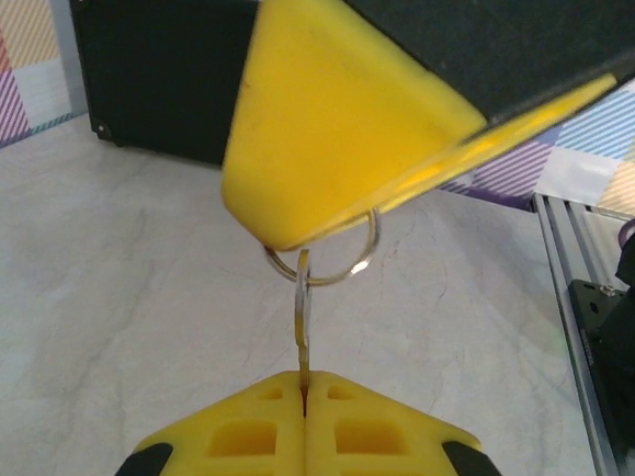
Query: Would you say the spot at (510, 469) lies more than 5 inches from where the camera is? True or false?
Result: true
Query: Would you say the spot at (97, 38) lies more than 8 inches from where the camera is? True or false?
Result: true
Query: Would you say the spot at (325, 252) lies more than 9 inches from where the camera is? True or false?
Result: true
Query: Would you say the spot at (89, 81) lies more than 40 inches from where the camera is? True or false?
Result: false
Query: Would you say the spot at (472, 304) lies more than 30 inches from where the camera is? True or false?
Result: false
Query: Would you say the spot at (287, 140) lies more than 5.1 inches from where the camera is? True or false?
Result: false
